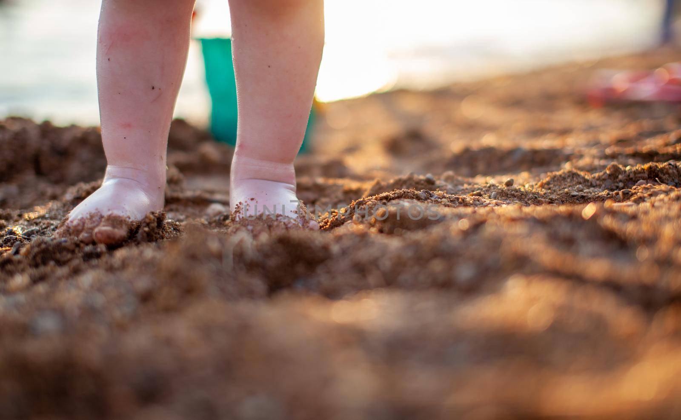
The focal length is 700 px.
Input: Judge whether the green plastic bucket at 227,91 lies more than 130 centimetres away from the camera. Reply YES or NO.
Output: NO
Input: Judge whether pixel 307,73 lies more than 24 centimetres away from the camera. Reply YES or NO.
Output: YES
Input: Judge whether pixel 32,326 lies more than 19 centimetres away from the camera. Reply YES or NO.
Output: YES
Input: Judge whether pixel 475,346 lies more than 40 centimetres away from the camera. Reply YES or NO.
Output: NO
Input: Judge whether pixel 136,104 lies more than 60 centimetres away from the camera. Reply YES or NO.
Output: NO
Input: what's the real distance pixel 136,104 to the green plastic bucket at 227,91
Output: It comes to 440 millimetres.
